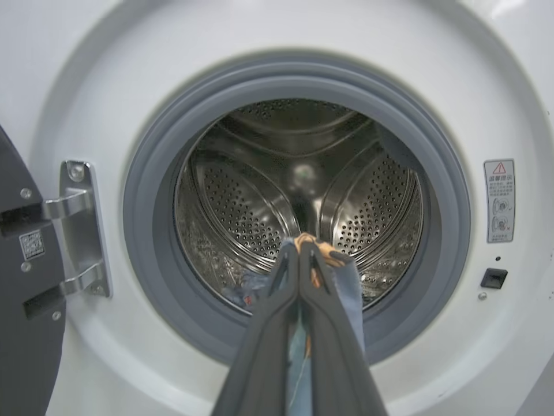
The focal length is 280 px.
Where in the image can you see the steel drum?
(295, 174)

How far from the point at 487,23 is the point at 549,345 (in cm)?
29.9

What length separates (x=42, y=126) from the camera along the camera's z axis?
0.209 m

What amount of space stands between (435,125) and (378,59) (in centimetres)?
6.5

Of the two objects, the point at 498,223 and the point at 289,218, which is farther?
the point at 289,218

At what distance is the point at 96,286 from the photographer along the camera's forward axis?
0.261 m

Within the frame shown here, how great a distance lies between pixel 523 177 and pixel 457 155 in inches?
2.31

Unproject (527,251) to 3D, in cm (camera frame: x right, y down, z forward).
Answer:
(22.1, 3.9, 22.3)

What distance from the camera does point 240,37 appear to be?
191 millimetres

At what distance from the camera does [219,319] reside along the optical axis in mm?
326

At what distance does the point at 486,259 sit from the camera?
23.4 cm

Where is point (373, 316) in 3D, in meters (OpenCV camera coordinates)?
(0.105, 0.119, 0.297)

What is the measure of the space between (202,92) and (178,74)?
0.021 meters

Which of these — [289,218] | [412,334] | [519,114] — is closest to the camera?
[519,114]

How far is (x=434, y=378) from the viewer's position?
0.914ft

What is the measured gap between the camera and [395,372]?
28.7cm

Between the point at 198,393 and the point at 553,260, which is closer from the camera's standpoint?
the point at 553,260

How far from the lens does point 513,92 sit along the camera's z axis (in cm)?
17.8
